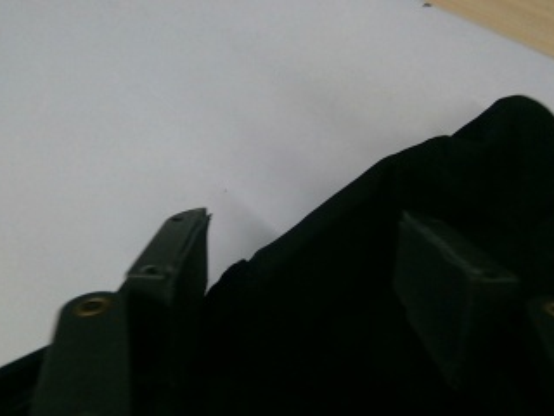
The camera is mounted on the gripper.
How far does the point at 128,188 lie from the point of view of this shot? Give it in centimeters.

14.5 centimeters

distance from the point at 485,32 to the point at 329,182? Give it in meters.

0.101 meters

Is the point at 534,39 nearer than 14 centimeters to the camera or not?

no

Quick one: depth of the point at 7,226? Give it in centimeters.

14.3 centimeters

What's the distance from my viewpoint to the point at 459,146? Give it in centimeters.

9.7 centimeters

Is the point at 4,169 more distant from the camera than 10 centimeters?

yes

